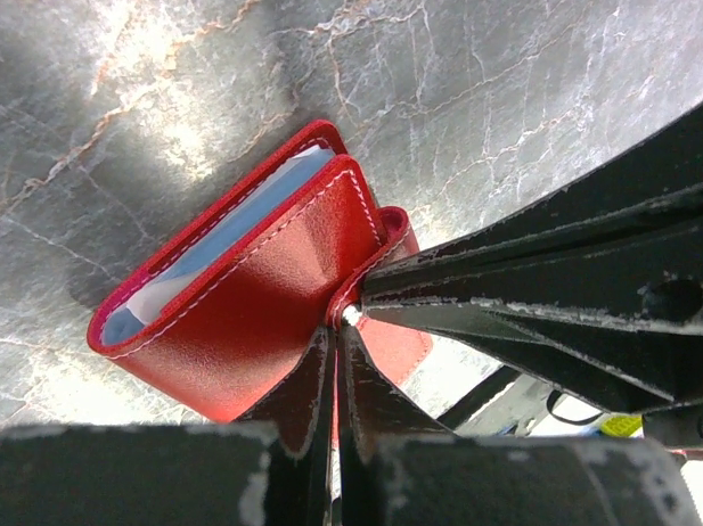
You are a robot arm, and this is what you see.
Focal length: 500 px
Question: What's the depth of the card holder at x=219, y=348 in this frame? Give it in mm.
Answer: 124 mm

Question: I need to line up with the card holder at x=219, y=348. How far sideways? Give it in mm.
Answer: left by 29 mm

